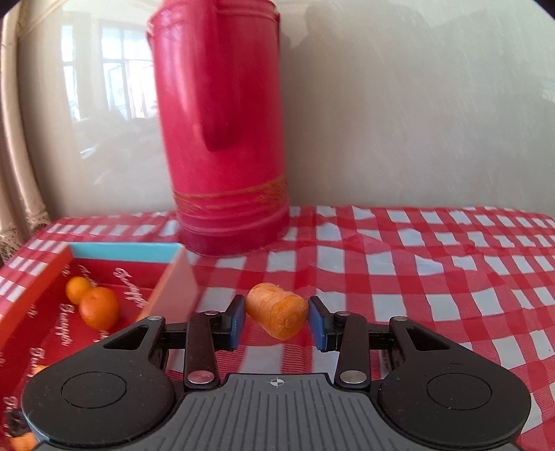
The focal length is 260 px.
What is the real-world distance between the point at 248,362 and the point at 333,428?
150 millimetres

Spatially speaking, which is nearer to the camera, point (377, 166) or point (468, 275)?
point (468, 275)

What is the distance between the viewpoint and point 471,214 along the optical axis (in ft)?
1.12

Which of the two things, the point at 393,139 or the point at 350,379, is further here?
the point at 393,139

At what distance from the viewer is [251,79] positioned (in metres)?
0.21

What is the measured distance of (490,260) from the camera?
243mm

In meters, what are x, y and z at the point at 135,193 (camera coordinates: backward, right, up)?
(-0.442, -0.273, 0.088)

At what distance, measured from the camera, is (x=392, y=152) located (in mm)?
357

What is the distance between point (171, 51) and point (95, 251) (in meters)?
0.22

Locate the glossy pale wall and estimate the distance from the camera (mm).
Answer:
(416, 104), 311 mm

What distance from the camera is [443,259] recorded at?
25.6 cm

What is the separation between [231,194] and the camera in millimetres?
262

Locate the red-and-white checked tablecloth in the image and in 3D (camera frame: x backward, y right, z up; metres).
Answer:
[434,278], at (-0.235, 0.165, -0.041)

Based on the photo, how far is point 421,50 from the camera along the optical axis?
263mm

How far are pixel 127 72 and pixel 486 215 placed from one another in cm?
66.6

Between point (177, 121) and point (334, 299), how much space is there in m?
0.23

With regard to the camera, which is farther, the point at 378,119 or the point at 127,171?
the point at 127,171

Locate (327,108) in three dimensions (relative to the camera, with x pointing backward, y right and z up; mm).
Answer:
(-338, 73, 189)

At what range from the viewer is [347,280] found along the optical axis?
0.810 ft
